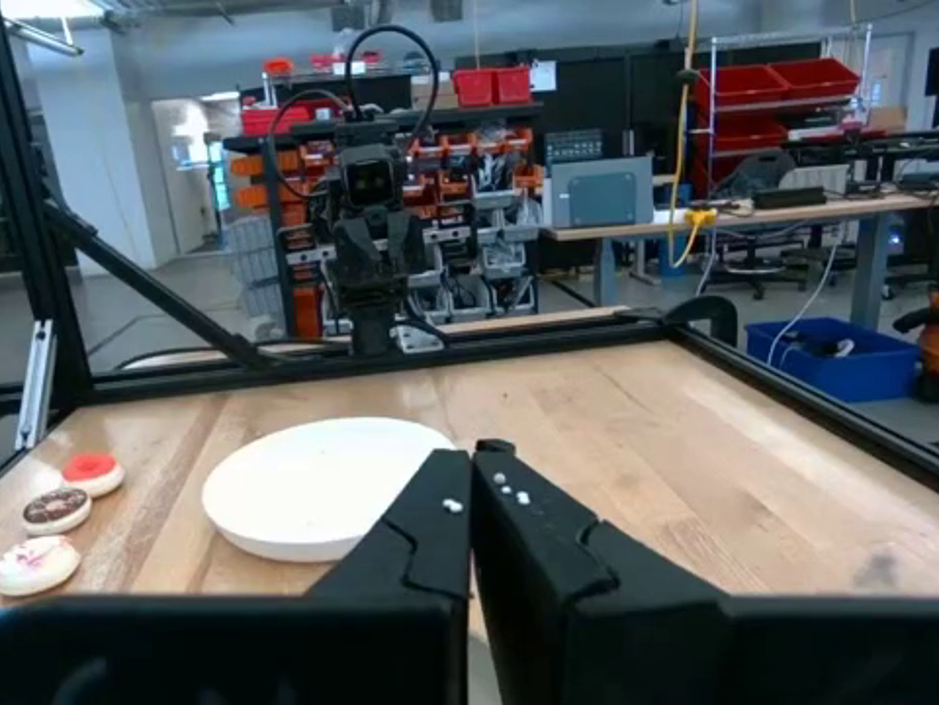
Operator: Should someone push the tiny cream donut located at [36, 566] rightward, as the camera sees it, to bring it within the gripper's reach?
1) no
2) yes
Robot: 2)
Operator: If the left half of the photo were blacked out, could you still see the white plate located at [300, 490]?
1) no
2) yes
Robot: 1)
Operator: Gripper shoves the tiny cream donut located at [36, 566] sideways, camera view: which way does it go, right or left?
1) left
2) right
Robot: 1)
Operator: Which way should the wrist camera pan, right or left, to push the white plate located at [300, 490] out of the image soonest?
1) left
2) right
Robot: 2)
